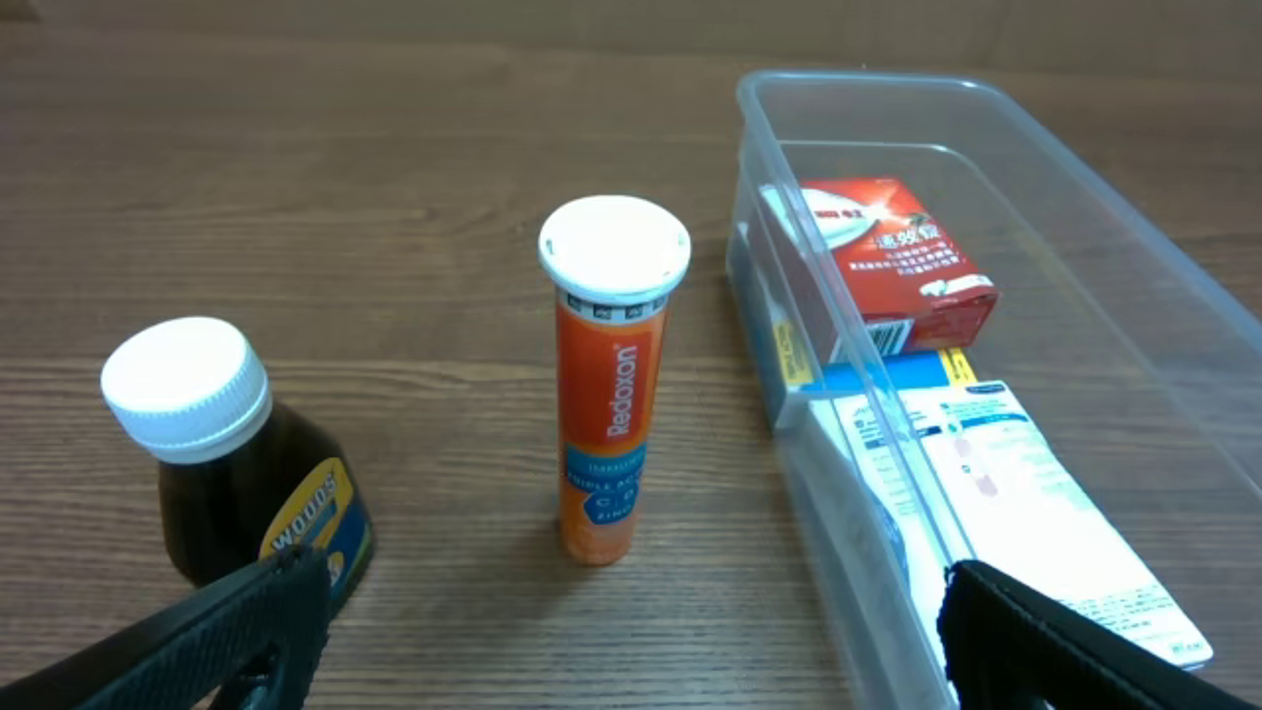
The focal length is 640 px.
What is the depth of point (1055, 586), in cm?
19.3
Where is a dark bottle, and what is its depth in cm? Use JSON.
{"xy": [257, 484], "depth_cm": 15.9}
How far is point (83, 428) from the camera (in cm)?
25.8
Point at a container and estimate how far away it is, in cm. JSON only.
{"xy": [1022, 200], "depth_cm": 30.4}
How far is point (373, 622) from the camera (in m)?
0.214
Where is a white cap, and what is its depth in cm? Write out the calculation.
Pixel: (186, 391)
Opposite edges: (148, 328), (230, 451)
Apparent size = √((230 − 148)² + (451 − 328)²) = 148 px
Actual size ≈ 3.4 cm
Distance from the camera = focal length × actual size / apparent size = 640 × 3.4 / 148 = 14.7 cm
